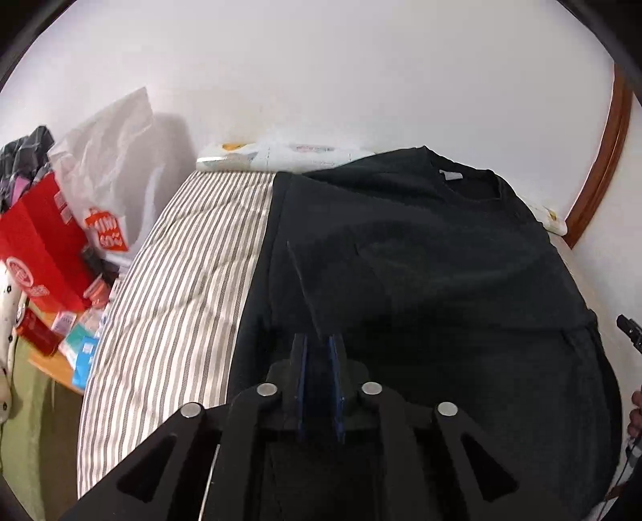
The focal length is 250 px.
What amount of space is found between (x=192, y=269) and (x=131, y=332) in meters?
0.088

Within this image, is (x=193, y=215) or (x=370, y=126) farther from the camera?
(x=370, y=126)

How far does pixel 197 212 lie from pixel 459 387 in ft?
1.096

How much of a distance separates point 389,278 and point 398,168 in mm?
222

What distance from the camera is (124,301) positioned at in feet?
0.610

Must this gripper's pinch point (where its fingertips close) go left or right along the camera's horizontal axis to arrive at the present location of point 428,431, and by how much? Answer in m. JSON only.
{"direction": "right", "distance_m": 0.035}

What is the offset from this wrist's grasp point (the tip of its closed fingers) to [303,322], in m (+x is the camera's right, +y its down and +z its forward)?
(-0.009, -0.006, 0.033)

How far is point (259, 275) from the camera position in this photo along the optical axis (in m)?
0.187

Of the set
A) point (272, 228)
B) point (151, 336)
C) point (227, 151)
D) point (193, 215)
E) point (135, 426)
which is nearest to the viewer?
point (135, 426)

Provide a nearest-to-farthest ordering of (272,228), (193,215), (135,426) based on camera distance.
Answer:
1. (135,426)
2. (272,228)
3. (193,215)

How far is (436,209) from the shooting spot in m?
0.324

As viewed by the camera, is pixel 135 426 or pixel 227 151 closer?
pixel 135 426

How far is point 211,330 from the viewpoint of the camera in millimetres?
185

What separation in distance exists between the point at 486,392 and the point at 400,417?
143 mm

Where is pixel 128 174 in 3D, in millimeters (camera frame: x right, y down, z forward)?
(-286, -158, 267)

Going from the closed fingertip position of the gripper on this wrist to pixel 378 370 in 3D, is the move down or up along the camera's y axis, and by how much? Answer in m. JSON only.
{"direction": "down", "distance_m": 0.029}

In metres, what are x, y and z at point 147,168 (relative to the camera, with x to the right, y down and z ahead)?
(-0.267, -0.175, 0.292)

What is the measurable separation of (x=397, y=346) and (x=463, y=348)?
60 millimetres

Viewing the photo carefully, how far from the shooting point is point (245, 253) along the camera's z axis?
0.242 meters

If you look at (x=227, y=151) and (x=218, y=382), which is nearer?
(x=218, y=382)

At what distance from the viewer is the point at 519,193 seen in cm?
41.0

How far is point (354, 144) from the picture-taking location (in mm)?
365

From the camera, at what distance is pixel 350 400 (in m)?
0.072

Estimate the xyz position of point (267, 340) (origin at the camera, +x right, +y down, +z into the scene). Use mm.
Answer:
(-32, 39, 151)

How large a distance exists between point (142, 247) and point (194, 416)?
0.254 metres

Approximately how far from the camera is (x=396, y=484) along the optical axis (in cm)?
4.0

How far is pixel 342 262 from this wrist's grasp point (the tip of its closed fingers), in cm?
8.9
